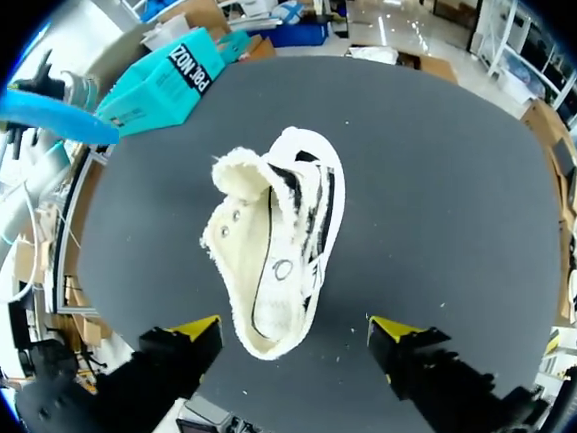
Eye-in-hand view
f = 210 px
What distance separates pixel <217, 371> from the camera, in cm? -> 22.0 centimetres
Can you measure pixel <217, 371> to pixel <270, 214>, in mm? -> 229 millimetres
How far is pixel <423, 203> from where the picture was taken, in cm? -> 22.6 centimetres
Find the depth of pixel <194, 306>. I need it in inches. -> 10.1 inches
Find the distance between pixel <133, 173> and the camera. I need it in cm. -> 39.2 centimetres
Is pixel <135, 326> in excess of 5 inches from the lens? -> Yes
